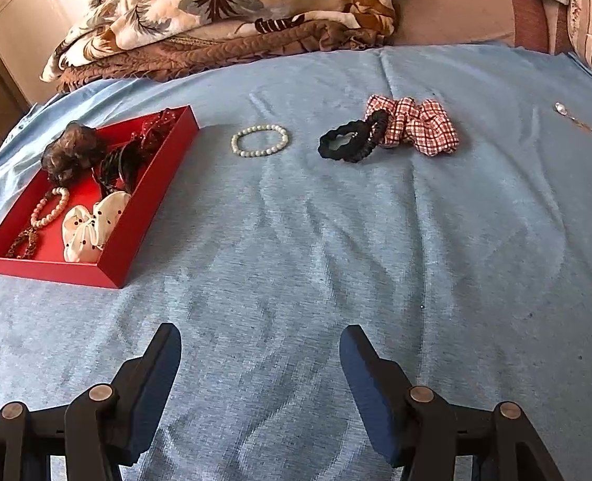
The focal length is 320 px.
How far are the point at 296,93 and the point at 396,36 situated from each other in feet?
0.886

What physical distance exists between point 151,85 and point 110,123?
15.1 centimetres

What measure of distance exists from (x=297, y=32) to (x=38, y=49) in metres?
1.074

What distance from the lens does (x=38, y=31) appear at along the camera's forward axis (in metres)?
0.701

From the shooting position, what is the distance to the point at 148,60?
530 millimetres

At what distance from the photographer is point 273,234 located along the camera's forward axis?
0.801ft

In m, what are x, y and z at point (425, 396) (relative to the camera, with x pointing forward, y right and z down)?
(0.075, 0.036, 0.042)

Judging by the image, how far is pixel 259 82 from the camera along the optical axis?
1.399ft

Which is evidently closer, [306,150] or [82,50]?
[306,150]

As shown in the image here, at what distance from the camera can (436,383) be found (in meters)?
0.151

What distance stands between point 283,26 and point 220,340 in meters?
0.507

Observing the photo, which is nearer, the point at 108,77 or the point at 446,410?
the point at 446,410

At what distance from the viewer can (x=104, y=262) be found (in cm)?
21.4

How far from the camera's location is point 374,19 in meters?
0.439

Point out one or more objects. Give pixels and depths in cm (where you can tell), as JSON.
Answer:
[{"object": "red tray", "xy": [155, 192], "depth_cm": 28.4}, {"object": "checked scrunchie", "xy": [414, 124], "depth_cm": 26.0}, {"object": "black scrunchie", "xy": [349, 140]}, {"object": "pearl bracelet", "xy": [260, 140]}]

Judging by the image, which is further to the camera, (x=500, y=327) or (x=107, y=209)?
(x=107, y=209)

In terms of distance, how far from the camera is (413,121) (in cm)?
26.1

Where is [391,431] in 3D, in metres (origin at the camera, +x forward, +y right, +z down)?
(0.068, 0.025, 0.047)
